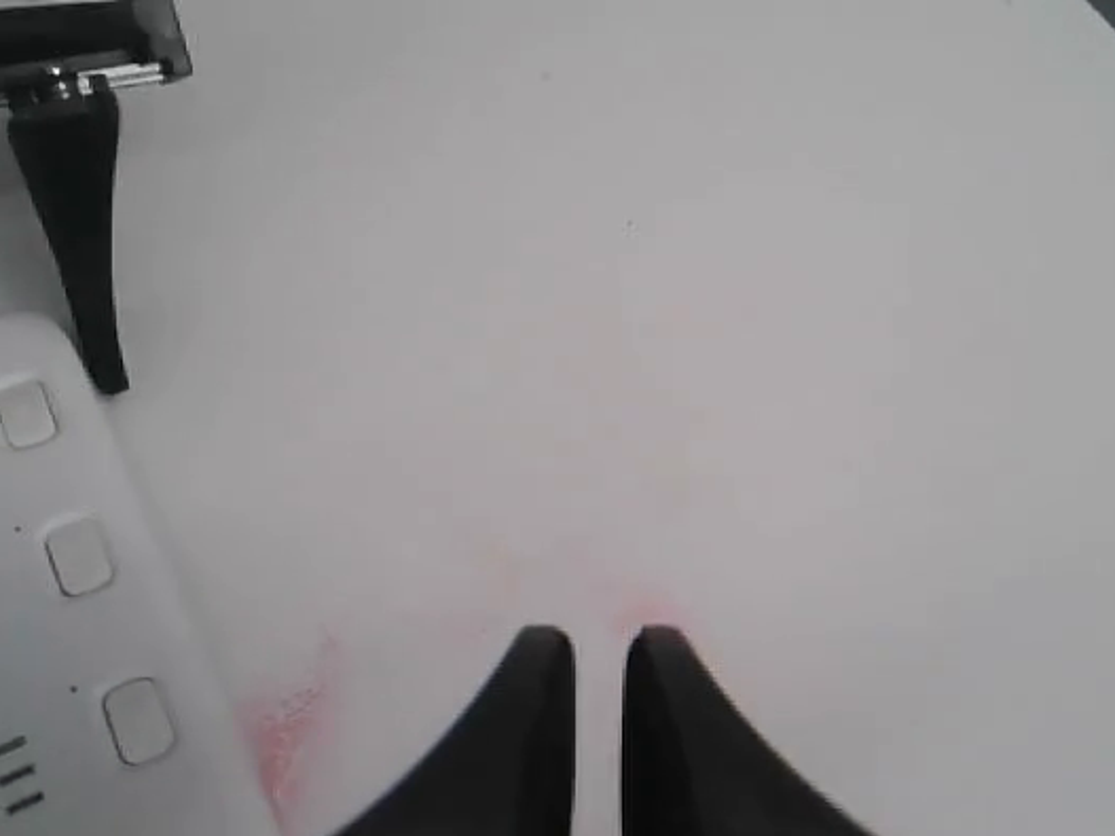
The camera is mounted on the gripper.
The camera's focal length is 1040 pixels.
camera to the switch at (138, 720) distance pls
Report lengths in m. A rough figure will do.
About 0.23 meters.
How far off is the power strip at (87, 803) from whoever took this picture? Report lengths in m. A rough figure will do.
About 0.22 meters.
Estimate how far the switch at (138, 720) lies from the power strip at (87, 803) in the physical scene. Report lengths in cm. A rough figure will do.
About 2 centimeters.
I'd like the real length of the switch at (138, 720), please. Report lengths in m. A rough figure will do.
About 0.02 meters.
